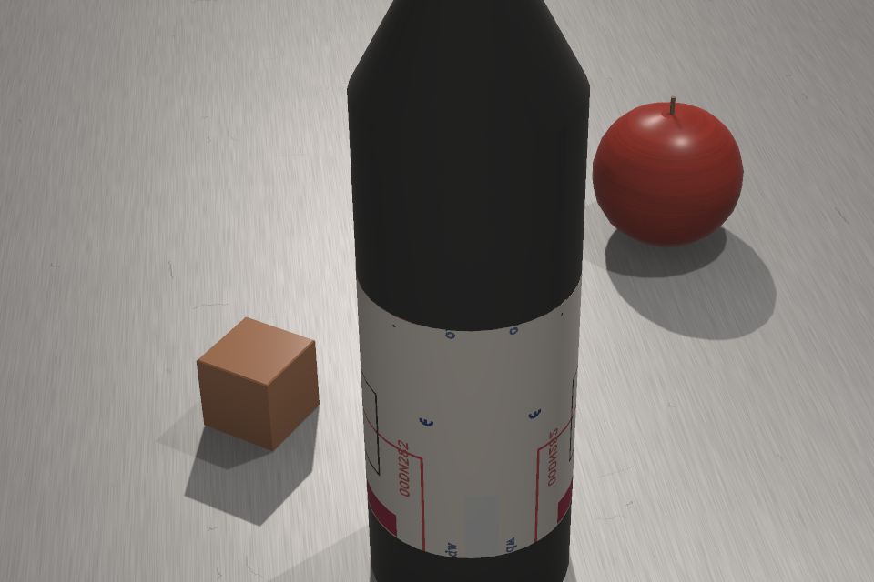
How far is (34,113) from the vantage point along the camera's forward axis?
106.9 centimetres

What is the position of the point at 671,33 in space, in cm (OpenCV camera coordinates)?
(16.3, -17.9, 115.0)

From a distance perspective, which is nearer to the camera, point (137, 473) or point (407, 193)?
point (407, 193)

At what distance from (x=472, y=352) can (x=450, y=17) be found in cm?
12.8

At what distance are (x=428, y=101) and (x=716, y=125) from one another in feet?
1.222

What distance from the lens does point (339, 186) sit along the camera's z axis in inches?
38.95

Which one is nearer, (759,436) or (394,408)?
(394,408)

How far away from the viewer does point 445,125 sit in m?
0.564

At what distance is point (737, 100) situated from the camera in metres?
1.070

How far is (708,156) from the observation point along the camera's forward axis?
88.5cm

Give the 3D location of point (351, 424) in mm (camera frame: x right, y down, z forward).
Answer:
(-42, 65, 808)

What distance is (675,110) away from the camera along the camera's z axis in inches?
35.55

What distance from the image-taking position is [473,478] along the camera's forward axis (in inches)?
25.58

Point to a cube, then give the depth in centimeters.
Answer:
(259, 383), 77.0 centimeters

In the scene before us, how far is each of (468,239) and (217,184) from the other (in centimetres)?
43.5

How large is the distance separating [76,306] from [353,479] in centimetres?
21.0

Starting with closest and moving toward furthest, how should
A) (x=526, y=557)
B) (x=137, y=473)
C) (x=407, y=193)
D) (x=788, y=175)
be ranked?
(x=407, y=193) < (x=526, y=557) < (x=137, y=473) < (x=788, y=175)

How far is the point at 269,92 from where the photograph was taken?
1088 mm
